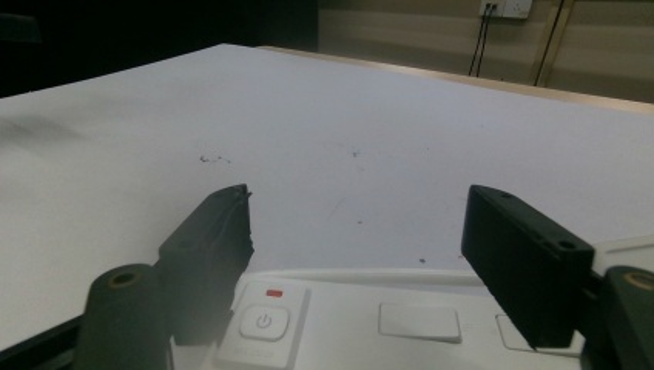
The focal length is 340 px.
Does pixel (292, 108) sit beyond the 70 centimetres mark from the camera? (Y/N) N
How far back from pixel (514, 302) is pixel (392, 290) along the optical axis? 6.3 centimetres
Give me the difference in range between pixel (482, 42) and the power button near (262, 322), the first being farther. 121.9 centimetres
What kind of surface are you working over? I'm working over a flat, pale tabletop.
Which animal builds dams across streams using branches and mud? The beaver
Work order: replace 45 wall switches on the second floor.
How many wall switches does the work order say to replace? 45 wall switches
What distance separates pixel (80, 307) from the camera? 16.9 centimetres
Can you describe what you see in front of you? My two dark gripper fingers are open over a pale tabletop with a few small dark marks on it. Between them, at the bottom of the view, is part of a white panel with a power symbol and some rectangular shapes. In the background there is a dark area on the left and a beige wall with a socket and cables on the right.
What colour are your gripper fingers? Dark grey or black.
